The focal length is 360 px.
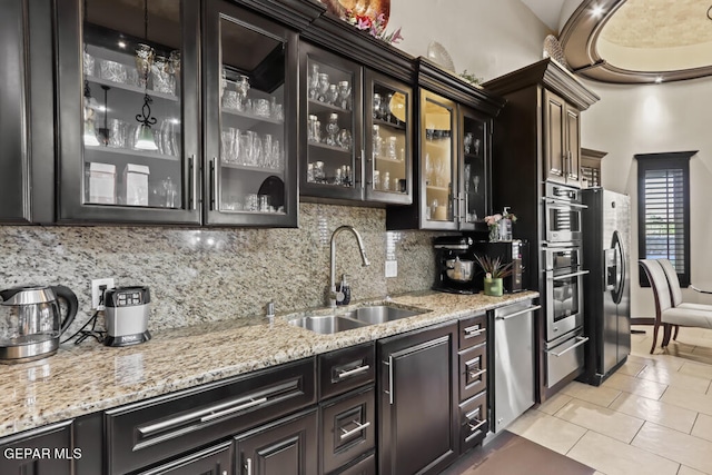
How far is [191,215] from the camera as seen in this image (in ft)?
4.55

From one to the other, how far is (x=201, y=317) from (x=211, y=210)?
23.5 inches

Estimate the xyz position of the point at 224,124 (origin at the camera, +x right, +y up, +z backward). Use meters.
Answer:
(-0.55, 0.48, -1.53)

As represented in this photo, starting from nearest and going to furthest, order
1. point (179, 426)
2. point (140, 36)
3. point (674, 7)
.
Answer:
point (179, 426) < point (140, 36) < point (674, 7)

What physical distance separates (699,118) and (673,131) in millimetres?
303

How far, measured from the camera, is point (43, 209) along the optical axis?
1.10m

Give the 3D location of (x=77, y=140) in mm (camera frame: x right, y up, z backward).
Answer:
(-886, 308, -1159)

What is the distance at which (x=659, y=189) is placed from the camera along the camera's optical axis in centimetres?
521

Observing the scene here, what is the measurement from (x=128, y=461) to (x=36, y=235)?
0.91 m

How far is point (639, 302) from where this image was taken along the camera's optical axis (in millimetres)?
5223

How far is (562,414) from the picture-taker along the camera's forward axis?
2717 millimetres

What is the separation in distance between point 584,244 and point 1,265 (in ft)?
13.0

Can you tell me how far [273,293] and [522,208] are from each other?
6.66ft

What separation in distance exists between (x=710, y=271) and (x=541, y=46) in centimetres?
380

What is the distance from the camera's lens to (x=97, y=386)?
3.28 feet

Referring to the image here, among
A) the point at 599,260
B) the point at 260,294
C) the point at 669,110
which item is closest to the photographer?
the point at 260,294

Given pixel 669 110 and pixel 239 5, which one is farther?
pixel 669 110

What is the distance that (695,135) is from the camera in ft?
16.6

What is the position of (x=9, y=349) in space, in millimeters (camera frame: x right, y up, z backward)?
(-1102, -357, -1159)

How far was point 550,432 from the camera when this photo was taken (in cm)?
247

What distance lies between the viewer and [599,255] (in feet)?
10.7

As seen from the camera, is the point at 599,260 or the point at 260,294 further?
the point at 599,260
